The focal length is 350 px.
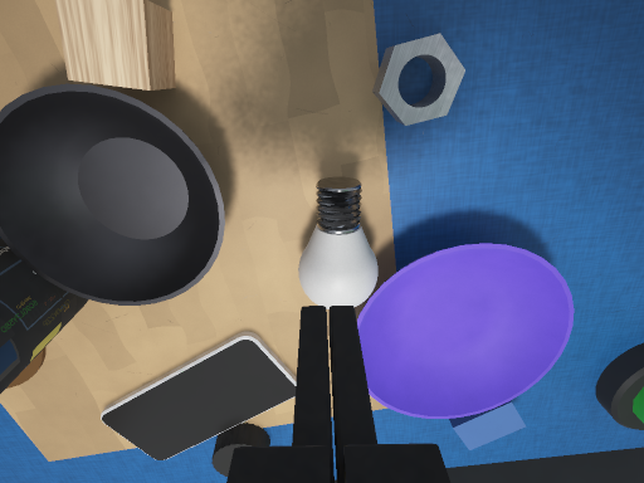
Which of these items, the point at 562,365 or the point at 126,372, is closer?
the point at 126,372

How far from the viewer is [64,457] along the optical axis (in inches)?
12.47

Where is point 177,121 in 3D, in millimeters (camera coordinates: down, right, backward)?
(-68, -82, -198)

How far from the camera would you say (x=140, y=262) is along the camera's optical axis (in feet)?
0.725

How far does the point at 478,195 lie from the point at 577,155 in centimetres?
6.4

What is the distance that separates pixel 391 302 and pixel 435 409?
0.096 metres

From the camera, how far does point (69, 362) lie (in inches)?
10.63

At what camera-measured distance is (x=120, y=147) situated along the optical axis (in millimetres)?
199

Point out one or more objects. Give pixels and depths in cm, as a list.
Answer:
- cap (237, 439): 29.4 cm
- nut (440, 84): 18.4 cm
- block (117, 43): 15.1 cm
- bulb (338, 248): 19.3 cm
- bowl (106, 195): 21.1 cm
- phone (203, 398): 28.2 cm

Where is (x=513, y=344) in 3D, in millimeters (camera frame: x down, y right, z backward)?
(78, 146, -266)

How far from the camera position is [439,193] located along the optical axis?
22.5 cm

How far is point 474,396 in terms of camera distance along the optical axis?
0.894 feet

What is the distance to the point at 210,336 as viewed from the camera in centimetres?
26.6

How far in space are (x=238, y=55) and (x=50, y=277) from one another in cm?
16.1

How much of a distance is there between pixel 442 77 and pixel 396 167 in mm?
55

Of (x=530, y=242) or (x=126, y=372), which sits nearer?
(x=530, y=242)

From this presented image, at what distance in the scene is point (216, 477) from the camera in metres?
0.341

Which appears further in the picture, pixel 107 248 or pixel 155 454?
pixel 155 454
